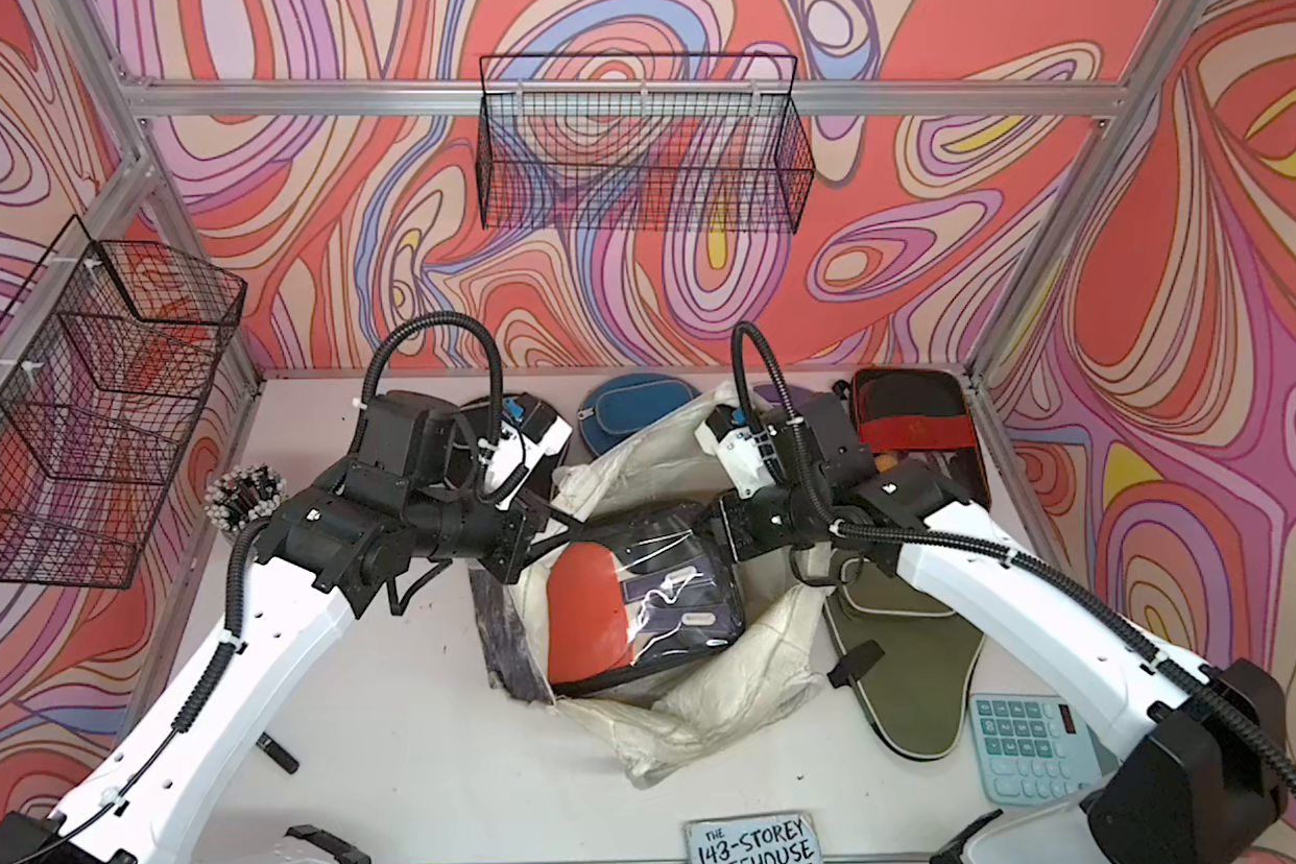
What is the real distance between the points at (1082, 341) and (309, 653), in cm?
104.3
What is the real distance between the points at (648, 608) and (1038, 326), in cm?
76.4
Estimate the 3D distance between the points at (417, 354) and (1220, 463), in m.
1.04
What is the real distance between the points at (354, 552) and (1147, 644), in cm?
48.2
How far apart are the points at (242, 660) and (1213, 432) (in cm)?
94.4
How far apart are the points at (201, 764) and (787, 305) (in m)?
1.00
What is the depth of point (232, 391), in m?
1.22
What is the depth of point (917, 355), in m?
1.26
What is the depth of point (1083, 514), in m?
1.02
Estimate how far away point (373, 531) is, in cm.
50.0
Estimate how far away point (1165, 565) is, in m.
0.88
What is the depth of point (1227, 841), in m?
0.45
